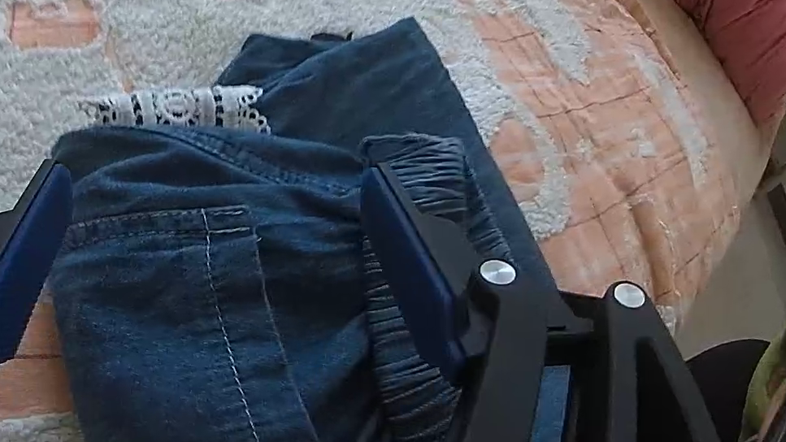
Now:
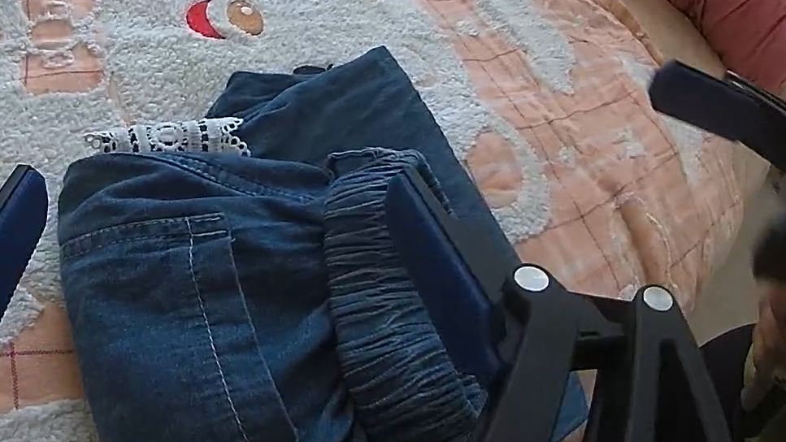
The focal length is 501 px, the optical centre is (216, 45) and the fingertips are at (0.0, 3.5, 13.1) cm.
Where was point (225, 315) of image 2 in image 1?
[248, 330]
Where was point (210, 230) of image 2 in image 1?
[232, 226]
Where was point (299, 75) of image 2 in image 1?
[320, 43]
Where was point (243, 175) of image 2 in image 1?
[265, 158]
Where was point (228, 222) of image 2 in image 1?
[253, 217]
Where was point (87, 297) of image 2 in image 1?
[80, 301]
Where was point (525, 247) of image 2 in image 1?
[547, 245]
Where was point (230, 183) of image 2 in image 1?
[251, 166]
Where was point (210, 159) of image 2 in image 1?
[227, 137]
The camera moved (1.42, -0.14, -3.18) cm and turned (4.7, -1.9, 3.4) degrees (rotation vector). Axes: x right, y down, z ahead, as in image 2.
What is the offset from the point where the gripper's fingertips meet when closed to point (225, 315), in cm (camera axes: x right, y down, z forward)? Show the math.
Match in image 1: (248, 330)
Lens distortion: noticeable, but triangulation still works here
With the camera's turn undone = (248, 330) rotated by (-4.7, 1.9, -3.4) degrees = (286, 385)
Disparity in y = 385 - 315 = 70 px
Pixels from centre = 385 - 45 = 340 px
Depth = (focal length * move down - pixels from centre * move ahead) / disparity = (501 * (-0.14) - 340 * (-3.18)) / 70 = (-70.14 - (-1081.2)) / 70 = 1011.06 / 70 = 14.4 cm
Right of the camera: about 0.3 cm
Down from the camera: about 8.7 cm
Offset = (right, down, depth) - fingertips = (0.3, 8.7, 14.4) - (0.0, 3.5, 13.1) = (0.3, 5.2, 1.3) cm
Between the fingers? no
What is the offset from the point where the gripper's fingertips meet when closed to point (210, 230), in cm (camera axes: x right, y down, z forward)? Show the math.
Match in image 1: (232, 226)
Lens distortion: small
With the camera's turn undone = (232, 226) rotated by (-4.7, 1.9, -3.4) degrees = (262, 273)
Disparity in x = 262 - 210 = 52 px
Pixels from centre = 262 - 216 = 46 px
Depth = (focal length * move right - pixels from centre * move ahead) / disparity = (501 * 1.42 - 46 * (-3.18)) / 52 = (711.42 - (-146.28)) / 52 = 857.7 / 52 = 16.5 cm
Right of the camera: about -0.2 cm
Down from the camera: about 6.4 cm
Offset = (right, down, depth) - fingertips = (-0.2, 6.4, 16.5) - (0.0, 3.5, 13.1) = (-0.2, 2.9, 3.4) cm
Between the fingers? no
